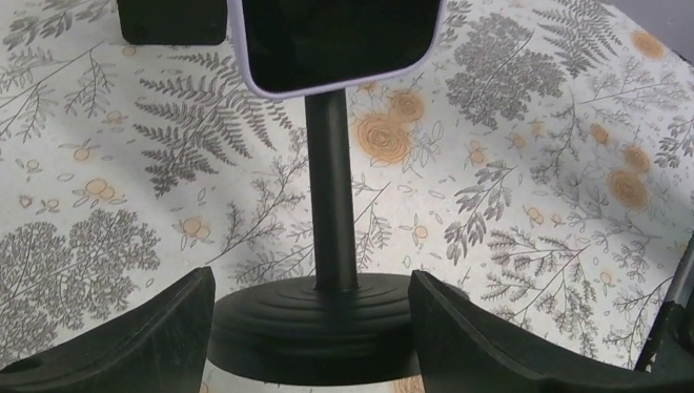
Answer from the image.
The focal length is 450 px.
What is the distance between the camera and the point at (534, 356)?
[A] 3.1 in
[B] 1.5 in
[A] 3.1 in
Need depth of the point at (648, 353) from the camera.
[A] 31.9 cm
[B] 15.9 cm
[A] 31.9 cm
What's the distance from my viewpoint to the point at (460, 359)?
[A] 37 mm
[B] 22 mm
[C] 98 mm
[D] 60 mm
[C] 98 mm
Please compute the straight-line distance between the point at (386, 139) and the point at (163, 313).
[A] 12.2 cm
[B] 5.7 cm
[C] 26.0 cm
[C] 26.0 cm
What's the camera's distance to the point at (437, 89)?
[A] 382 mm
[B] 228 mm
[A] 382 mm
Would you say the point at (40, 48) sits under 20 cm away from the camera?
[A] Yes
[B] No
[B] No
